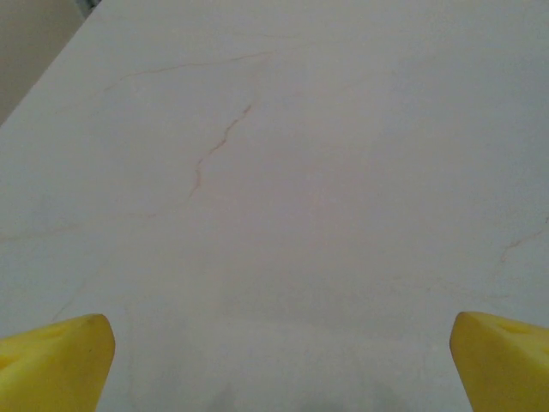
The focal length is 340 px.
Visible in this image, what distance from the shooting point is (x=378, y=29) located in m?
0.30

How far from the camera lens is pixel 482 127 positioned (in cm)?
22.4

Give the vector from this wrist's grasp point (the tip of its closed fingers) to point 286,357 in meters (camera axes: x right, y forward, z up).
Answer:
(0.004, 0.064, -0.036)

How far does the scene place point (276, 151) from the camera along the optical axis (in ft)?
0.76

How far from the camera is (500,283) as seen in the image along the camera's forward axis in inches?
6.52

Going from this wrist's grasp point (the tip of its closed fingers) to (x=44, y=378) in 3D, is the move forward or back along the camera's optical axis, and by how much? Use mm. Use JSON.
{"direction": "back", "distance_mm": 24}

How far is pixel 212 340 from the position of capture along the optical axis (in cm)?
16.6

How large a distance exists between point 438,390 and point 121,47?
37.2 centimetres

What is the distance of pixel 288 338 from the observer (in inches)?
6.39

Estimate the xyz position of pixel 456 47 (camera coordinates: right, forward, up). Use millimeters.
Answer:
(149, 274, 130)

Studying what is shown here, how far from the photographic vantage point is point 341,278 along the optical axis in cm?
17.6

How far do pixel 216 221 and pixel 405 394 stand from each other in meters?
0.13

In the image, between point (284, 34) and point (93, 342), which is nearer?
point (93, 342)

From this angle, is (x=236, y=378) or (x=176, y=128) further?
(x=176, y=128)

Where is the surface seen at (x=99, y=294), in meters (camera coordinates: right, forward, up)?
(-0.097, 0.185, -0.049)

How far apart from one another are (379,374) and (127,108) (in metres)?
0.26

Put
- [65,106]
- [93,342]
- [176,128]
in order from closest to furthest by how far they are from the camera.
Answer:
1. [93,342]
2. [176,128]
3. [65,106]

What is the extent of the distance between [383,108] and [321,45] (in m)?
0.10

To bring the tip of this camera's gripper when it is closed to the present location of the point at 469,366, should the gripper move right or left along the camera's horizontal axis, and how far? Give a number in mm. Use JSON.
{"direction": "right", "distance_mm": 48}

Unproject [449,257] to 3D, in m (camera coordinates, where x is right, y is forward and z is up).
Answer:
(0.091, 0.176, -0.027)

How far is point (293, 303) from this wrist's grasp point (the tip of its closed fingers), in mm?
80

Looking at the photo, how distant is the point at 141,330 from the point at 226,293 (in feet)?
0.15

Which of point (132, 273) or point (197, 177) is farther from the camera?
point (197, 177)

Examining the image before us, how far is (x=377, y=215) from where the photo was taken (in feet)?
0.64

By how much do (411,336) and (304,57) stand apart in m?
0.23

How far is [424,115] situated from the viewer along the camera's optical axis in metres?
0.23

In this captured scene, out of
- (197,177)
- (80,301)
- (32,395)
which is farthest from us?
(197,177)
